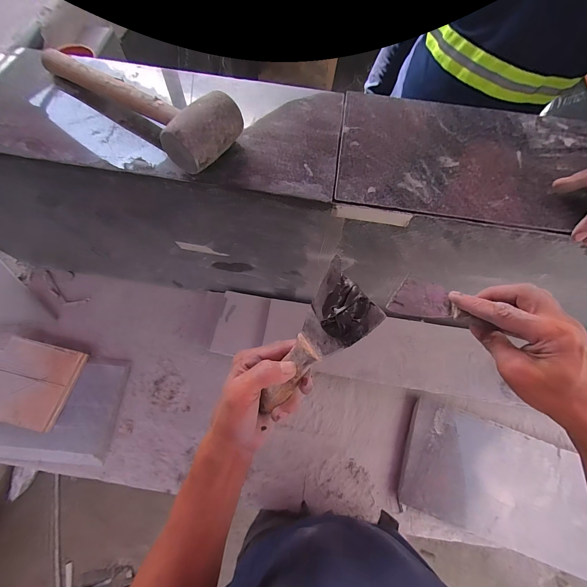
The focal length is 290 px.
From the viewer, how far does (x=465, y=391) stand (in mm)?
633

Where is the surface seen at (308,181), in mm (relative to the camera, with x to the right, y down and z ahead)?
(20, -150, 383)

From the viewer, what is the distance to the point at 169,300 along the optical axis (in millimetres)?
746

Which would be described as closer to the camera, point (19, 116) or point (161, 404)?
point (19, 116)

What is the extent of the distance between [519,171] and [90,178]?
60.1 cm

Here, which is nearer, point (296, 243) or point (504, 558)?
point (296, 243)

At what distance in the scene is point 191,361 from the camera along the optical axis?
27.36 inches

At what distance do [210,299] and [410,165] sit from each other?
1.728 feet

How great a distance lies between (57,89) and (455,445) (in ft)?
3.215

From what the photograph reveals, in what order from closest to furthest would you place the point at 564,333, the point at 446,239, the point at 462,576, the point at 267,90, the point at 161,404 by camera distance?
the point at 564,333, the point at 446,239, the point at 267,90, the point at 161,404, the point at 462,576

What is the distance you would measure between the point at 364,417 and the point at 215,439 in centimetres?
47.1

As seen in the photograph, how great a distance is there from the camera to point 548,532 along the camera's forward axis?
0.574 m

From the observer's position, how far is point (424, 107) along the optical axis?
0.452m

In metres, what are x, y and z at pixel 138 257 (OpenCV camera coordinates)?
(-0.340, -0.080, 0.631)

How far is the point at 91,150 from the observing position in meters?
0.391

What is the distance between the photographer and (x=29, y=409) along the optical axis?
635 millimetres

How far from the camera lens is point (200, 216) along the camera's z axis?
0.443m

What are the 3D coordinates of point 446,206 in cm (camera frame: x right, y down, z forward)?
(20.0, -11.3, 37.4)

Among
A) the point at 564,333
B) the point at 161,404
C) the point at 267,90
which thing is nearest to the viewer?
the point at 564,333

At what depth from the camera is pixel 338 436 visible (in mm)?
647

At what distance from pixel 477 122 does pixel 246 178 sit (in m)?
0.366

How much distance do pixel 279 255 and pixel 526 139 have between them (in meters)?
0.421

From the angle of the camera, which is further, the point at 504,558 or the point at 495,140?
the point at 504,558
